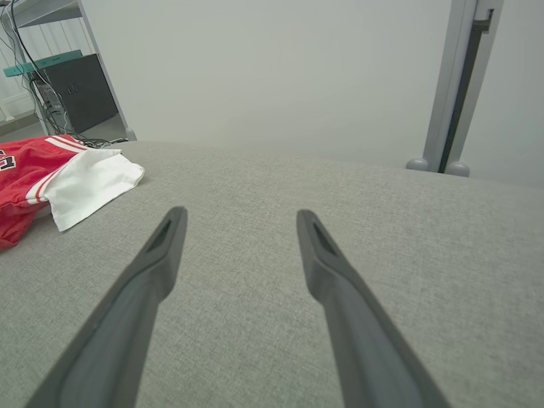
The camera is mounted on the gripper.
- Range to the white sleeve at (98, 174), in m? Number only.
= 0.366
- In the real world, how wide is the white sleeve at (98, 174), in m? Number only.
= 0.072
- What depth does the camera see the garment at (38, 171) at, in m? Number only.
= 0.335
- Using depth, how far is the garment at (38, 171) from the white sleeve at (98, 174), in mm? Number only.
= 68
